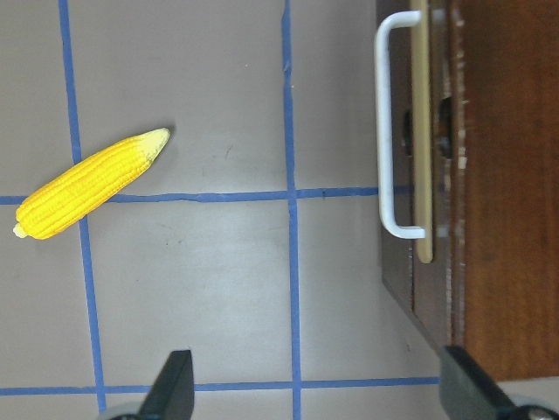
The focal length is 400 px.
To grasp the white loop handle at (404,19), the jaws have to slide right.
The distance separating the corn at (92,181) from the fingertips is 348 millimetres.
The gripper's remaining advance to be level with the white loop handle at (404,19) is 150 millimetres.
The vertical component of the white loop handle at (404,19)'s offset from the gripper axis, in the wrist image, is 178 millimetres up.
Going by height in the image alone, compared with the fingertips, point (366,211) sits higher.
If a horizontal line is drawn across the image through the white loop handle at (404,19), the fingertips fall below it.
